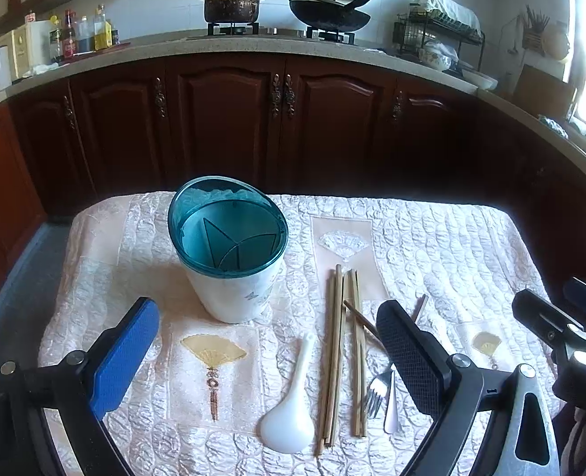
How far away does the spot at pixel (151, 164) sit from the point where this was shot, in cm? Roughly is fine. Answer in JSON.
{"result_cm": 93}
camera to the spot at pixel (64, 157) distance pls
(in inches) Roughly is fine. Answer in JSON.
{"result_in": 32}
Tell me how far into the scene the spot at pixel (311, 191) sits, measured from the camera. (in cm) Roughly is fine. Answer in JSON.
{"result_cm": 111}
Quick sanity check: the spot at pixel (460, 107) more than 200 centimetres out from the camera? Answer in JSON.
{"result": false}
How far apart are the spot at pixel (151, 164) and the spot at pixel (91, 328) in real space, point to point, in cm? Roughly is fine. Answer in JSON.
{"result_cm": 83}
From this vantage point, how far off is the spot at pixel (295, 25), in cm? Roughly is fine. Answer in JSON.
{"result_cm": 106}
